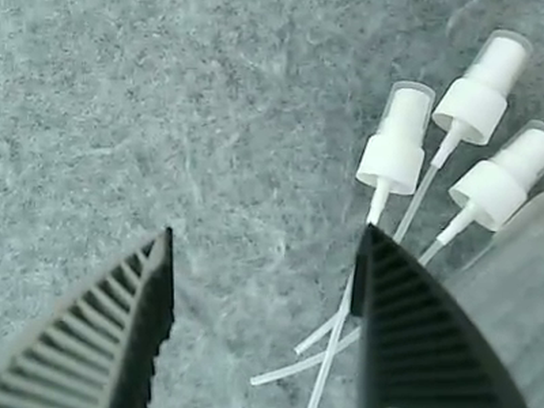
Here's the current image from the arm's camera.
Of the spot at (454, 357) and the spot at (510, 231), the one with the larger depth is the spot at (510, 231).
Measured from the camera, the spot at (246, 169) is 25 cm away.
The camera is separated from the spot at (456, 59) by 24 cm.
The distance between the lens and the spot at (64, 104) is 26 cm.
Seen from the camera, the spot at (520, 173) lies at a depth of 22 cm.
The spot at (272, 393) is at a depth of 24 cm.
